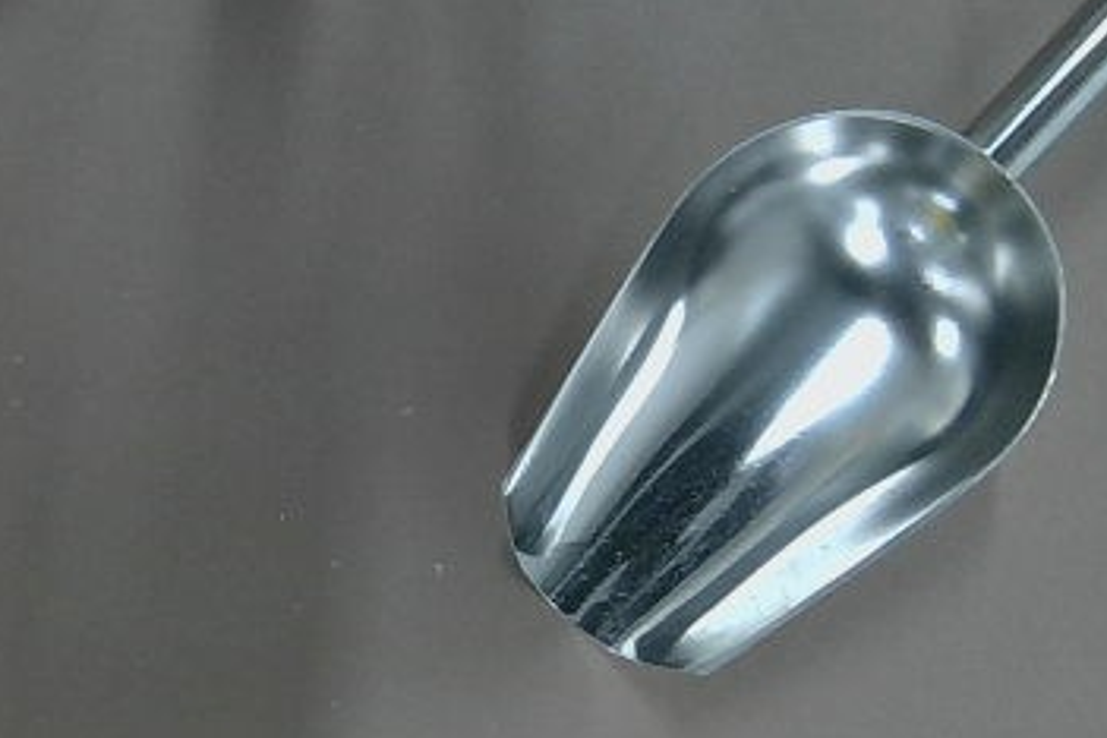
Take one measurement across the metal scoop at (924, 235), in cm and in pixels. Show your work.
Physical span ≈ 8.2 cm
Endpoints: (806, 117), (1054, 365)
Span in the image = √((1054 − 806)² + (365 − 117)²) = 351 px
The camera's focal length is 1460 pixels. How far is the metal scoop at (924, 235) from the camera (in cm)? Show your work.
Distance from the camera = focal length × physical span / span in the image = 1460 × 8.2 / 351 = 34.1 cm
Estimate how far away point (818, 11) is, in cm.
38.9
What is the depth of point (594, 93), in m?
0.39
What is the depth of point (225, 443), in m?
0.39
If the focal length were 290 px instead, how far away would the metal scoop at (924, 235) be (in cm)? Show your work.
Distance from the camera = focal length × physical span / span in the image = 290 × 8.2 / 351 = 6.8 cm
